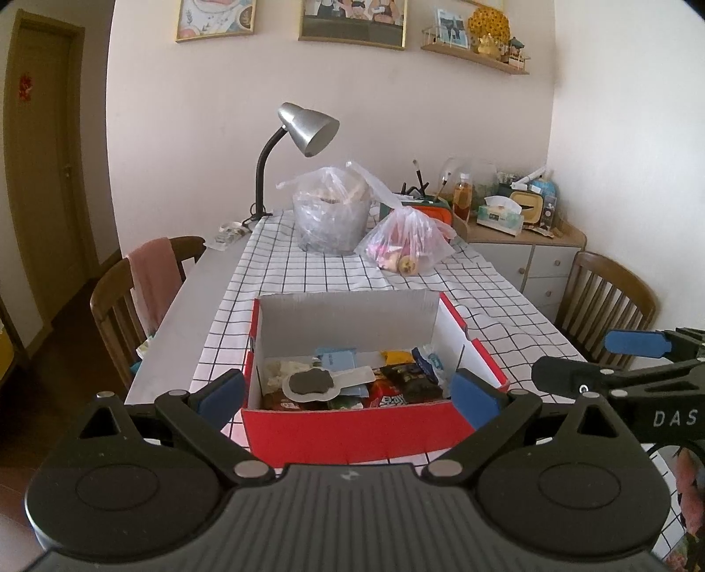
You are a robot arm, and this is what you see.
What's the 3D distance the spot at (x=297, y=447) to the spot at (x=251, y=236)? 70.5 cm.
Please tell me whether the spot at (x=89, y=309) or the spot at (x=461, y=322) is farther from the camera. The spot at (x=89, y=309).
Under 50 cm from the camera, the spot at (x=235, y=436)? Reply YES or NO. YES.
